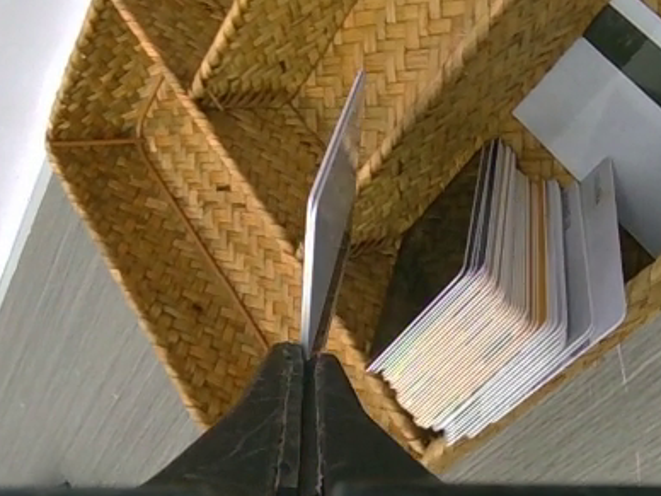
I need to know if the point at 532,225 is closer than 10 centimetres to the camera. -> No
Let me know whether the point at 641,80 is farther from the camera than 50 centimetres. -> No
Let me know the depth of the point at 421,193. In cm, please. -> 29.2 centimetres
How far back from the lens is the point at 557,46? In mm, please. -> 257 millimetres
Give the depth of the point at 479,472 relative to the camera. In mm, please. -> 306 millimetres
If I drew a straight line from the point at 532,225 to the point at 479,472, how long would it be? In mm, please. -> 121 millimetres
